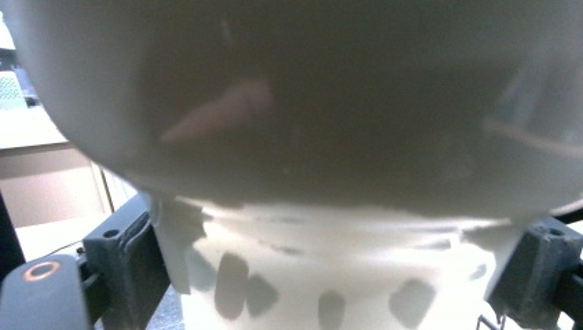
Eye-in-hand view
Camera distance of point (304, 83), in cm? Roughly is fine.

Roughly 4 centimeters.

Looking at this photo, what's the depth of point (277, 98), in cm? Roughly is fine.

The camera is 5 centimeters from point (277, 98).

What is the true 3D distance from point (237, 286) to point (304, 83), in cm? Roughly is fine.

They're about 5 centimeters apart.

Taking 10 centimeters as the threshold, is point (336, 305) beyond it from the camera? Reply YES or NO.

NO

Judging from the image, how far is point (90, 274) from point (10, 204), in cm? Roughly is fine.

About 163 centimeters apart.

